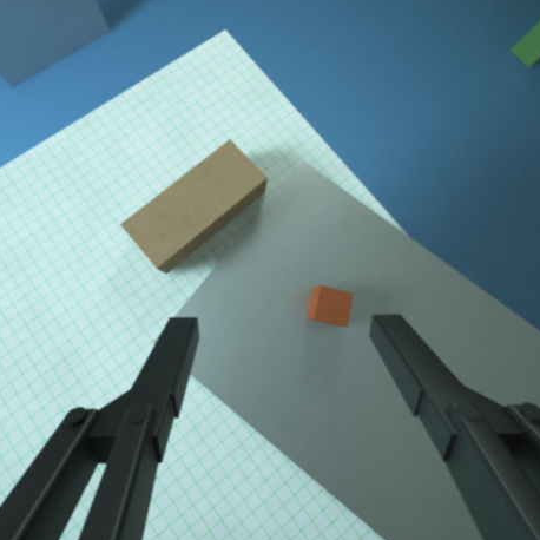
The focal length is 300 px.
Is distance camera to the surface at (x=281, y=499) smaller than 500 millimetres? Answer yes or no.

yes

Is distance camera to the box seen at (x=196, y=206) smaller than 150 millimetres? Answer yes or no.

no

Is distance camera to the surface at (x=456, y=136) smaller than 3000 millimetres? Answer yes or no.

yes

